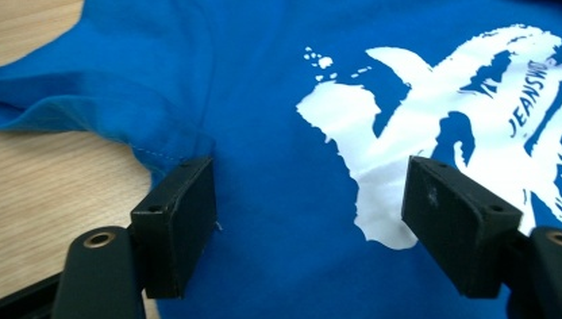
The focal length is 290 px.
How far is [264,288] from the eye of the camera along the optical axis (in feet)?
0.31

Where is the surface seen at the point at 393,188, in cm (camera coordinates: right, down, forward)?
(4.3, 1.1, 11.2)

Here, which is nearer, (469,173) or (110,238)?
(110,238)

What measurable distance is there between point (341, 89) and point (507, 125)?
0.07 m

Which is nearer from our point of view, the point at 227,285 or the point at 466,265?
the point at 466,265

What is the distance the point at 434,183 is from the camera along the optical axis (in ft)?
0.25

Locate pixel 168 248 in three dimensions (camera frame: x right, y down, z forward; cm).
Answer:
(-2.5, 2.0, 6.5)

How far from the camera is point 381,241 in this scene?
104 millimetres

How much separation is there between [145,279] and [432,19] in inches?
7.16

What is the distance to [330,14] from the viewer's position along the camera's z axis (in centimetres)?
15.4

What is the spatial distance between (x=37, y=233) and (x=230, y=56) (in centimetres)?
10.5

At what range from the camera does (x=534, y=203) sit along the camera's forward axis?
0.11 m

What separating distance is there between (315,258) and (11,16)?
7.59 inches

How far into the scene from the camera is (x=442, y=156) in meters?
0.12

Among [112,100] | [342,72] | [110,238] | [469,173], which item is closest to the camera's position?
[110,238]

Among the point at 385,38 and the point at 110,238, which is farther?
the point at 385,38

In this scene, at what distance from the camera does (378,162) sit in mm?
114

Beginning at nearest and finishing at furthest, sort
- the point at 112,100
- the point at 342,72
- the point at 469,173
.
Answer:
the point at 112,100
the point at 469,173
the point at 342,72

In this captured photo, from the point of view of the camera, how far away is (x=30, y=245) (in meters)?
0.10

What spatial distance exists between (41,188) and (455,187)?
0.451 feet

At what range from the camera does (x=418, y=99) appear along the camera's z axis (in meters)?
0.13

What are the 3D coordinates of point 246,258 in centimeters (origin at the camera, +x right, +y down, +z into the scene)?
(-1.2, 3.4, 10.0)

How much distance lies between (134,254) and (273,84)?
95 millimetres
